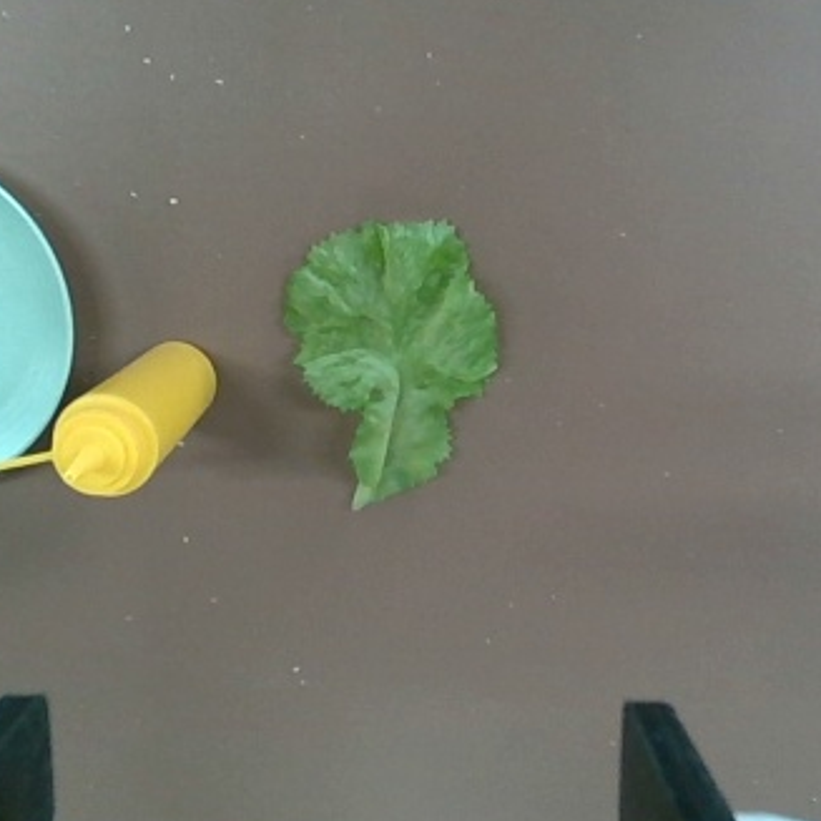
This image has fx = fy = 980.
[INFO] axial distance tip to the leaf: 15.3 inches
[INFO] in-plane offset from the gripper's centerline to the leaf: right: 0.1 inches, up: 1.8 inches
